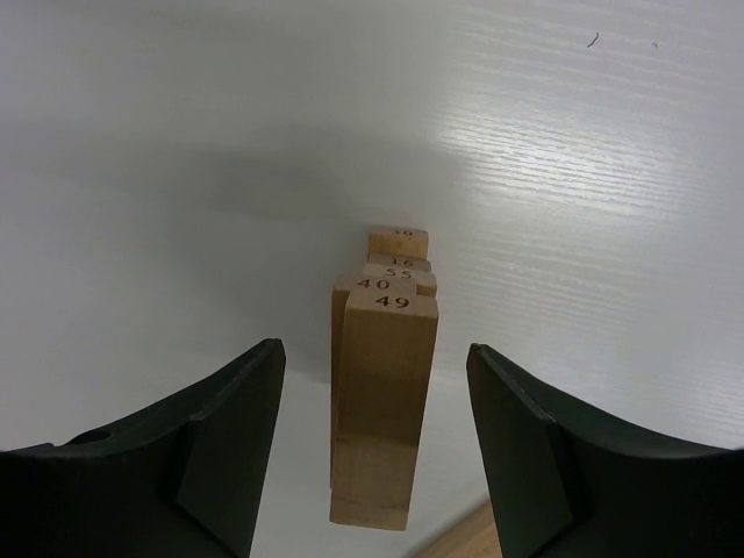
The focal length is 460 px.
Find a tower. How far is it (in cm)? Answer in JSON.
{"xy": [385, 394], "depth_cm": 12.2}
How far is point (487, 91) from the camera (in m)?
0.18
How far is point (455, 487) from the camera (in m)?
0.24
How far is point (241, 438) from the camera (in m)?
0.10
